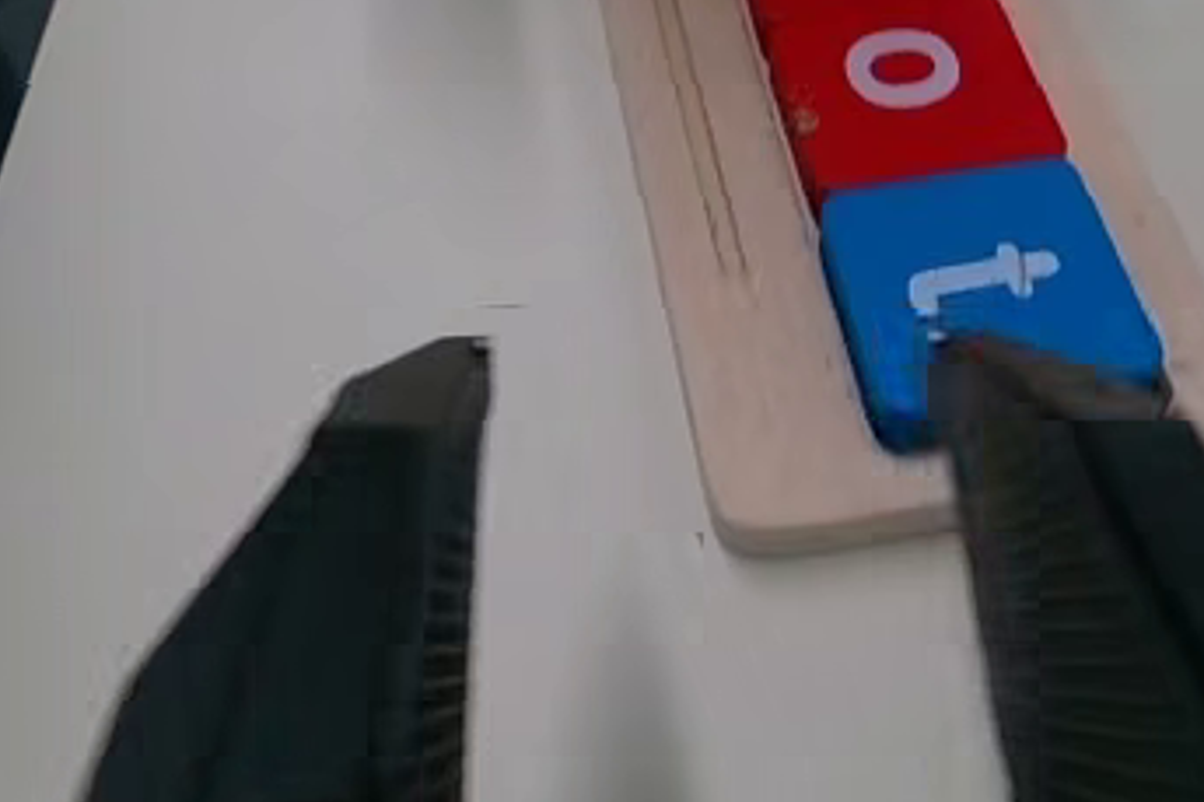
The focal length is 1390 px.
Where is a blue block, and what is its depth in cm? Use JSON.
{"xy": [999, 250], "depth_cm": 14.7}
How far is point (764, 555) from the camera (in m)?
0.144
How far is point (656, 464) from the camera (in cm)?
15.3
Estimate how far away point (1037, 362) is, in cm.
8.7
